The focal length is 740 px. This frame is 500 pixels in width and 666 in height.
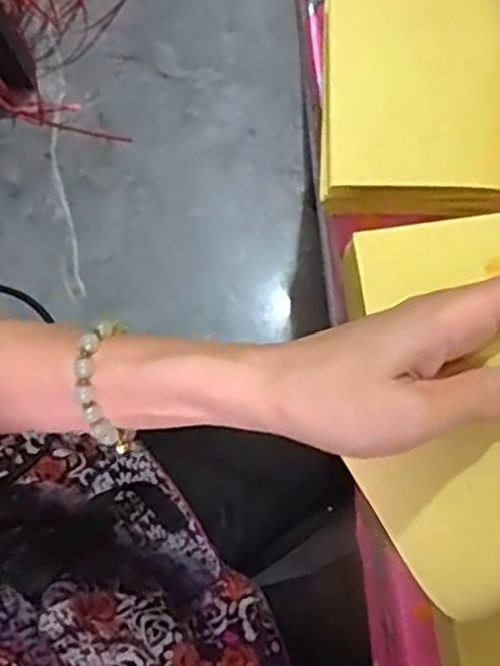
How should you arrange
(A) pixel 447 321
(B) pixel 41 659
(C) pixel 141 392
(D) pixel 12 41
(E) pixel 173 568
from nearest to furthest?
(A) pixel 447 321, (C) pixel 141 392, (B) pixel 41 659, (E) pixel 173 568, (D) pixel 12 41

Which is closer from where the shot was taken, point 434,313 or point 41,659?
point 434,313

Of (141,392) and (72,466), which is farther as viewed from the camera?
(72,466)

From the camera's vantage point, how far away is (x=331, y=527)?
2.328ft

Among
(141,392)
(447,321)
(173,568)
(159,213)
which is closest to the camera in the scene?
(447,321)

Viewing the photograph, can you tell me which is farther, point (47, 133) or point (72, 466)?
point (47, 133)

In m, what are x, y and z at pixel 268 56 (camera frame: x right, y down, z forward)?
(0.034, -0.499, 1.331)

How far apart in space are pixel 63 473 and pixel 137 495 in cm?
6.0

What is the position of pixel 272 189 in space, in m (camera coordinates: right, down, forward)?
(0.040, -0.247, 1.275)

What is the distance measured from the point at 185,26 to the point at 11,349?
116.6 centimetres

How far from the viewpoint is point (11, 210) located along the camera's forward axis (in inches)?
51.93

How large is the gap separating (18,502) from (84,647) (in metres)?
0.110

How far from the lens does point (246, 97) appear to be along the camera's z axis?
1.325 meters

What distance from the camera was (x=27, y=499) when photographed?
53.0 cm

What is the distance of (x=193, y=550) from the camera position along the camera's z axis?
61.3cm

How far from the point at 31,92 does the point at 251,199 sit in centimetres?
42.7

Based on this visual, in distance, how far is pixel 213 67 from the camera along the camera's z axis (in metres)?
1.334

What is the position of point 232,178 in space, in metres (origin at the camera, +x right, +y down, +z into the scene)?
(-0.028, -0.270, 1.298)

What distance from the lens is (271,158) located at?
1280 millimetres

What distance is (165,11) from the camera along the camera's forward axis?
1.357 metres

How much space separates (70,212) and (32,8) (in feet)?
1.246

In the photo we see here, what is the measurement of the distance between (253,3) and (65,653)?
1200mm

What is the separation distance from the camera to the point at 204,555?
0.615 m
